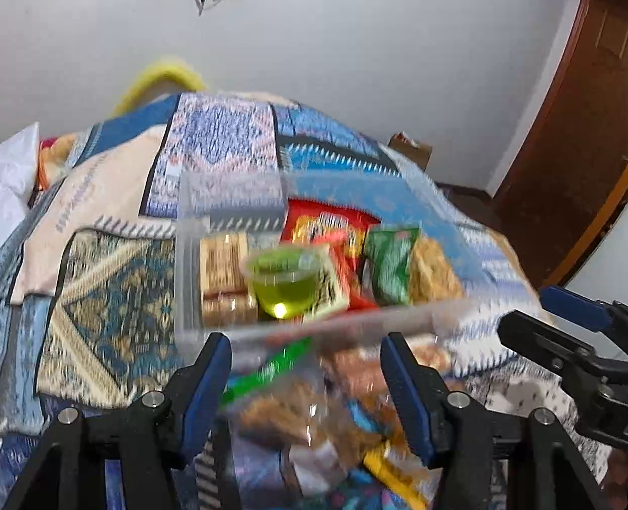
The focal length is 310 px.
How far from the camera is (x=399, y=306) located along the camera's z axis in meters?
0.224

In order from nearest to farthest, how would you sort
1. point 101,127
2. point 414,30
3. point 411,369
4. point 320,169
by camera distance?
1. point 411,369
2. point 320,169
3. point 101,127
4. point 414,30

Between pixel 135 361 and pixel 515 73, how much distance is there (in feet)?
6.990

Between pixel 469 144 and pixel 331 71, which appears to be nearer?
pixel 331 71

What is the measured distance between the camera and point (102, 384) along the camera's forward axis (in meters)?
0.185

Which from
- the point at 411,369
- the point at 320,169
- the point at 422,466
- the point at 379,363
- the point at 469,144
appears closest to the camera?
the point at 411,369

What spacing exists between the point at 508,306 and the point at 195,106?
0.536 m

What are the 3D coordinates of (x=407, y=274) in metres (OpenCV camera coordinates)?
(0.074, 0.015, 0.238)

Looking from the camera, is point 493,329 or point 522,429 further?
point 493,329

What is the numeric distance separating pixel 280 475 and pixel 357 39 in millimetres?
1439

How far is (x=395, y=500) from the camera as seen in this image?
6.09 inches

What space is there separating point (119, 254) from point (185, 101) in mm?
319

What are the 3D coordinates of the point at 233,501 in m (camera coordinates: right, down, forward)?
(-0.048, 0.151, 0.142)

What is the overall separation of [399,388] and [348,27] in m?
1.393

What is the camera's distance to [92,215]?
0.273 metres

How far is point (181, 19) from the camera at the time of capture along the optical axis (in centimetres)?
84.7

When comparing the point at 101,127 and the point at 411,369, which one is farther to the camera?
the point at 101,127

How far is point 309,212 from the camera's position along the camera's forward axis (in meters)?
0.287

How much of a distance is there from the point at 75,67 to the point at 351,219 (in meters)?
1.323

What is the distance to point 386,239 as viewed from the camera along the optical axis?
0.809 ft

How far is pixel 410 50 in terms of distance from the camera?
1.180 metres

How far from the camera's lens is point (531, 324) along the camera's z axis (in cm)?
11.6

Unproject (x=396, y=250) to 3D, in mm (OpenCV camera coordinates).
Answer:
(63, -4, 232)
